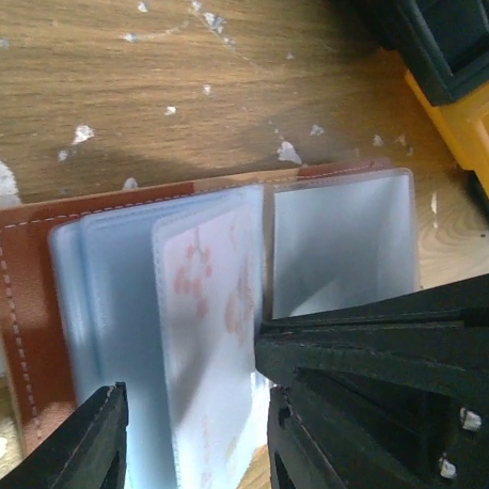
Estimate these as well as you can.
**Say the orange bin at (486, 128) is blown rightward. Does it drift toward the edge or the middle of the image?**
The edge.

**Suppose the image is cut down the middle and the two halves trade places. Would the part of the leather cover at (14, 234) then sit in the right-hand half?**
Yes.

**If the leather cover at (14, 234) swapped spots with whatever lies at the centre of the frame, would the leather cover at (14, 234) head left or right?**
Right.

